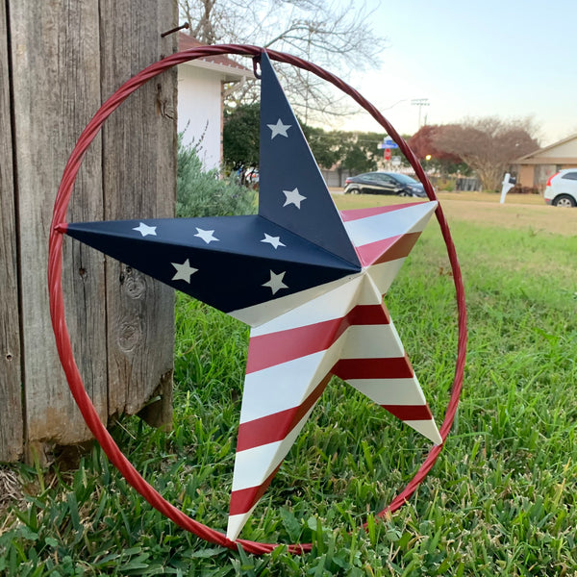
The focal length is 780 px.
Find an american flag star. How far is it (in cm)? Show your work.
Position in the image: (288, 295)
Edge pixels: (264, 53), (311, 411)
Size in pixels = sqrt((311 - 264)^2 + (411 - 53)^2) = 361 px
Physical size: about 44.6 cm
Depth = focal length * physical size / size in pixels = 780 * 44.6 / 361 = 96.4 cm
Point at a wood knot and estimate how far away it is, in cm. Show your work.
Position in the image: (129, 335)
Edge pixels: (126, 352), (132, 318)
Size in pixels = sqrt((132 - 126)^2 + (352 - 318)^2) = 35 px
Physical size: about 4.7 cm
Depth = focal length * physical size / size in pixels = 780 * 4.7 / 35 = 104.7 cm
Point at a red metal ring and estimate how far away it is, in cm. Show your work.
Position in the image: (60, 298)
Edge pixels: (171, 56), (271, 548)
Size in pixels = sqrt((271 - 171)^2 + (548 - 56)^2) = 502 px
Physical size: about 56.5 cm
Depth = focal length * physical size / size in pixels = 780 * 56.5 / 502 = 87.8 cm
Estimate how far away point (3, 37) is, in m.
0.910
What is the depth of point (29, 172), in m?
0.948
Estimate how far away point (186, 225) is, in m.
0.952
